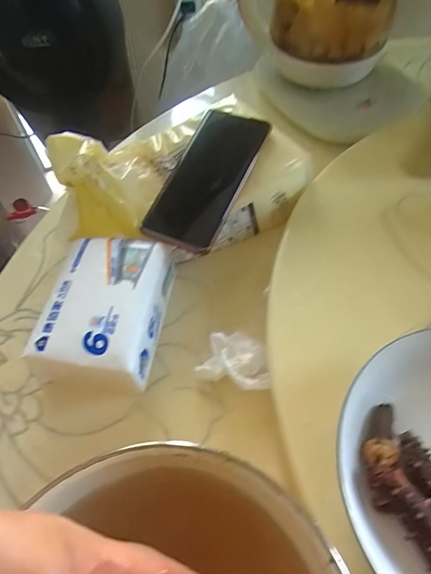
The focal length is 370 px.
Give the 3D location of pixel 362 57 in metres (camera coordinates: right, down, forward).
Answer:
(0.191, -0.298, 0.477)

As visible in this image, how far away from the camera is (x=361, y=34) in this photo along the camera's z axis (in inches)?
17.84

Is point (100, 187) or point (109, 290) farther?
point (100, 187)

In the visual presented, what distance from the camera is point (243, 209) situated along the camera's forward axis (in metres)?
0.366

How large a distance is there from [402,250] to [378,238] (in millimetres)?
23

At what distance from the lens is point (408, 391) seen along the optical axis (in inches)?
9.91

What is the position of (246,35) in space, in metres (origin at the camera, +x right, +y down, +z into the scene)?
(0.049, -0.405, 0.590)

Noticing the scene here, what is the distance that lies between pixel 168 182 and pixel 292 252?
5.60 inches

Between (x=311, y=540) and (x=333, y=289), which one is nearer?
(x=311, y=540)

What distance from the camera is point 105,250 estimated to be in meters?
0.337

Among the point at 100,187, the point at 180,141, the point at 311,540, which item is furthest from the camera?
the point at 180,141

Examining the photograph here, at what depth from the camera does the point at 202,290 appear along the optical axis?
1.225 ft

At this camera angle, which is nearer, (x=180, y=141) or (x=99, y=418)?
(x=99, y=418)

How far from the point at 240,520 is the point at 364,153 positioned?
0.383m

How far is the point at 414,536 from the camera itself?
203mm

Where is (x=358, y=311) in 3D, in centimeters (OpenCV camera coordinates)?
(12.3, 2.1, 31.5)

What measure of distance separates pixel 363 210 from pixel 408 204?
5.1cm

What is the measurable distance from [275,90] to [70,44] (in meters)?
0.346

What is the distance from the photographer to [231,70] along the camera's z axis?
0.619 m

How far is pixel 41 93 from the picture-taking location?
0.737 metres

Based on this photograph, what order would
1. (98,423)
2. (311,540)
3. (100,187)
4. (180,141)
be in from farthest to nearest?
(180,141) > (100,187) > (98,423) > (311,540)

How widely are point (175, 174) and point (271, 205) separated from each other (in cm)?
10.5

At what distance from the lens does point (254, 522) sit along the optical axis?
0.795 ft
